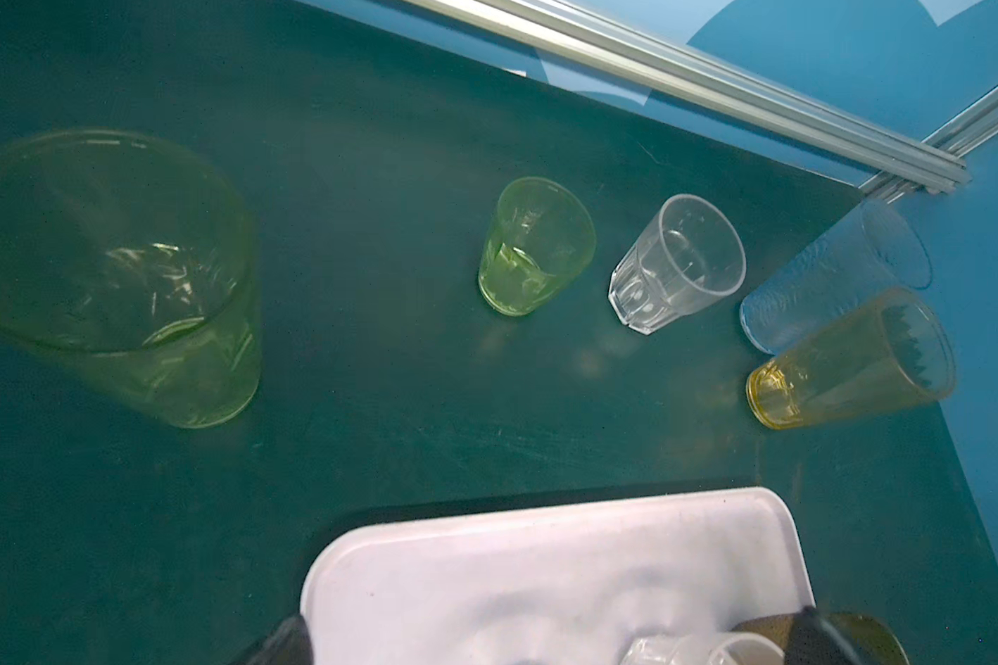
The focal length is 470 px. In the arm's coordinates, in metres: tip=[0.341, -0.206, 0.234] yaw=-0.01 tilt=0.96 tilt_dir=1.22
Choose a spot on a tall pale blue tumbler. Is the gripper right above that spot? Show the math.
Tall pale blue tumbler: pixel (866, 257)
Going straight down, the gripper lands at: (391, 585)
Offset right in the image ~ 0.310 m
Offset up in the image ~ 0.214 m
Image right, in the arm's axes = (cos(yaw), sin(yaw)) = (cos(-0.01), sin(-0.01)) = (1.000, -0.010)
Image up, in the arm's axes = (-sin(yaw), cos(yaw)) = (0.010, 1.000)
Move = offset right * image right + offset up * image up = 0.310 * (1.000, -0.010) + 0.214 * (0.010, 1.000) = (0.312, 0.211) m
Goal = tip + move = (0.341, -0.206) + (0.312, 0.211) = (0.653, 0.005) m
Length of the move = sqrt(0.312**2 + 0.211**2) = 0.377 m
Lined up (within 0.02 m)? 0.377 >= 0.02, so no
